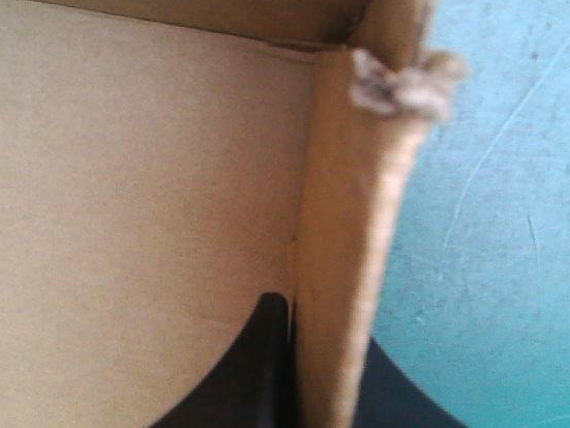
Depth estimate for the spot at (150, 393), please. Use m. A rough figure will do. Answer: 0.18
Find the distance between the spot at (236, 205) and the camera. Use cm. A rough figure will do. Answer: 17
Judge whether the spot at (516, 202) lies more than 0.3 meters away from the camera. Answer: nope
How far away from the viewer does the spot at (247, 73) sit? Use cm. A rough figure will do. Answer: 16
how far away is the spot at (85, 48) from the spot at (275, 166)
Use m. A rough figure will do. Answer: 0.07
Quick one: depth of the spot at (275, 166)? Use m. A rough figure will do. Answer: 0.16
